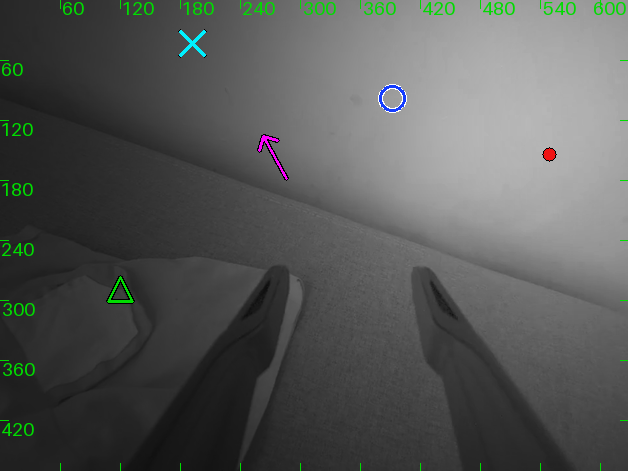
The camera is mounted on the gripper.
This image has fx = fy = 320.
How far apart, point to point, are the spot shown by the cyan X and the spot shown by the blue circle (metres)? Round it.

0.19

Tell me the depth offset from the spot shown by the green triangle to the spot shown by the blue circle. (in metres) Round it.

0.05

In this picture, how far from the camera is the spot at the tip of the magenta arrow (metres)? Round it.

0.39

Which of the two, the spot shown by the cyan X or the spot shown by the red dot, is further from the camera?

spot shown by the cyan X

